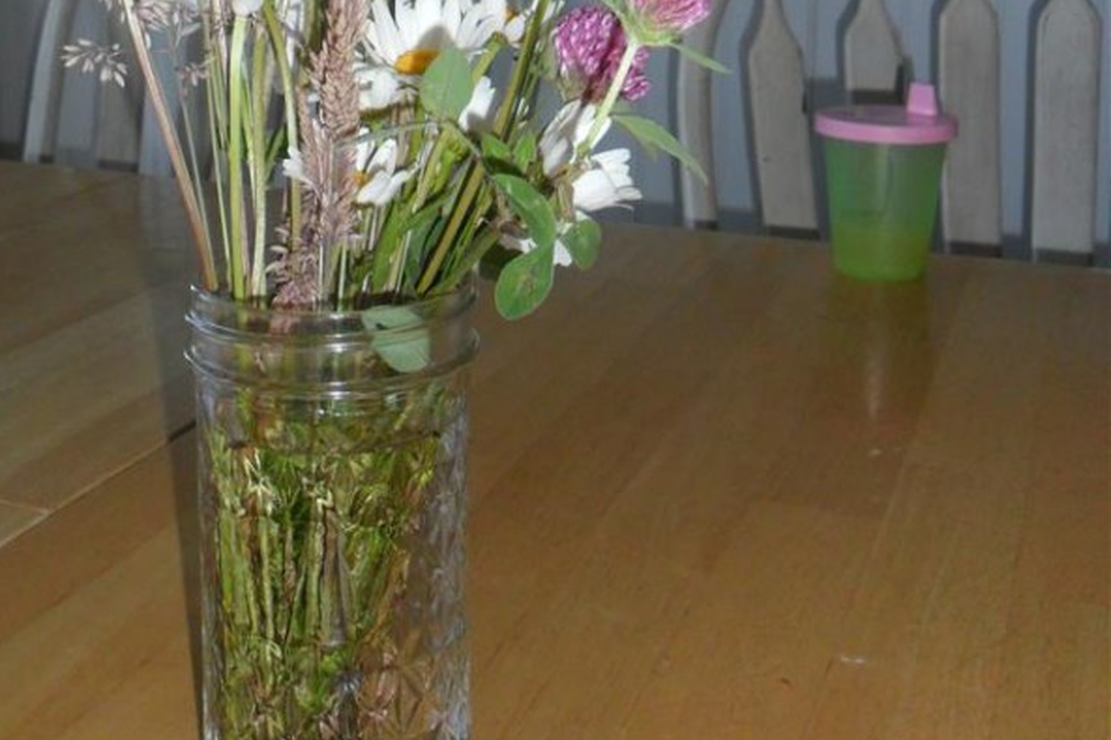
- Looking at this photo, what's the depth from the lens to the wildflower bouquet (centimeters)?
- 60 centimeters.
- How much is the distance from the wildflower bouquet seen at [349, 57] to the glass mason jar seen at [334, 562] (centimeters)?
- 14 centimeters.
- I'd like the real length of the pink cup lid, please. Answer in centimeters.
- 7 centimeters.
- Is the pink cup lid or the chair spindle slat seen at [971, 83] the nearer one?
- The pink cup lid.
